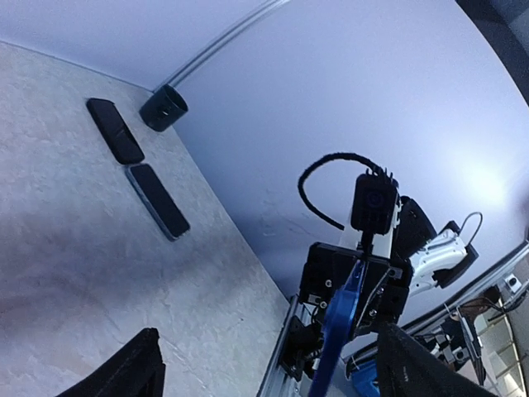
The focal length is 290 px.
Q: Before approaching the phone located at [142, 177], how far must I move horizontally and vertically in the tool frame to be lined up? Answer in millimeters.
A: Left: 212 millimeters and down: 89 millimeters
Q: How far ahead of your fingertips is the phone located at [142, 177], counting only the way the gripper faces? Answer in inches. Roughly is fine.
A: 15 inches
